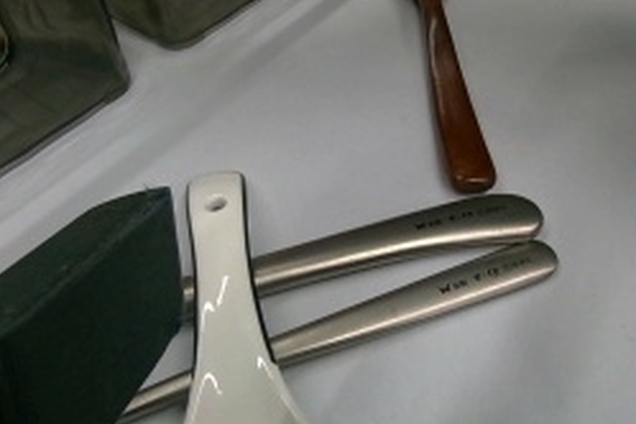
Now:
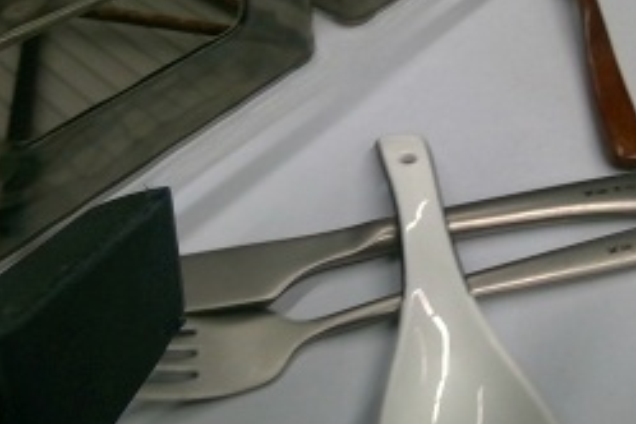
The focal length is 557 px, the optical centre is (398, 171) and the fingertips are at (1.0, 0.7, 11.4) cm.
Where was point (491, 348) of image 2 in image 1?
out of view
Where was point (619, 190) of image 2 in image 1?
[454, 219]
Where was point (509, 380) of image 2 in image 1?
out of view
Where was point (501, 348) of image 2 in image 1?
[305, 422]
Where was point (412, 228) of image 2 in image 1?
[209, 291]
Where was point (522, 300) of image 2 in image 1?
[342, 358]
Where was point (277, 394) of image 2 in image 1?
out of view
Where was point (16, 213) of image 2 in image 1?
out of view
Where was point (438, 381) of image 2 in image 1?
out of view
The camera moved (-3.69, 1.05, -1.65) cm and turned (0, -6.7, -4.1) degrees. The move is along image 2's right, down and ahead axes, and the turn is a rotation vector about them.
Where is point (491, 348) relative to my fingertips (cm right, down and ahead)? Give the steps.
Same point in image 1: out of view, so can't triangulate
Estimated depth ≈ 14.2 cm
Right of the camera = (x − centre x) × depth ÷ focal length = (491 − 398) × 14.2 ÷ 557 = 2.4 cm
Down from the camera = (y − centre y) × depth ÷ focal length = (348 − 171) × 14.2 ÷ 557 = 4.5 cm
From the fingertips = (right, down, depth) − fingertips = (2.4, 4.5, 14.2) − (1.0, 0.7, 11.4) = (1.4, 3.8, 2.8) cm
Between the fingers? no
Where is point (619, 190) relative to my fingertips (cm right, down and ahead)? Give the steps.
Same point in image 1: (454, 219)
Lens distortion: small
With the camera's turn undone = (454, 219) rotated by (0, 6.7, 4.1) degrees = (517, 226)
Disparity in x = 517 − 619 = -102 px
Pixels from centre = 517 − 398 = 119 px
Depth = (focal length × move right − pixels from centre × move ahead) ÷ disparity = (557 × (-3.69) − 119 × (-1.65)) ÷ (-102) = (-2055.33 − (-196.35)) ÷ (-102) = -1858.98 ÷ (-102) = 18.2 cm
Right of the camera = (x − centre x) × depth ÷ focal length = (619 − 398) × 18.2 ÷ 557 = 7.2 cm
Down from the camera = (y − centre y) × depth ÷ focal length = (190 − 171) × 18.2 ÷ 557 = 0.6 cm
From the fingertips = (right, down, depth) − fingertips = (7.2, 0.6, 18.2) − (1.0, 0.7, 11.4) = (6.2, -0.1, 6.8) cm
Between the fingers? no
